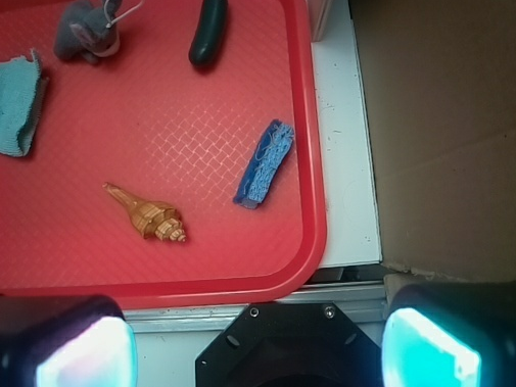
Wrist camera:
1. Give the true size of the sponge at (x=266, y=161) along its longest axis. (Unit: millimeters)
Best guess, 82 millimeters.
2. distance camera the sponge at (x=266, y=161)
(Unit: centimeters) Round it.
It's roughly 30 centimeters from the lens.
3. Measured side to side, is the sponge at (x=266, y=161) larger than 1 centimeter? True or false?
true
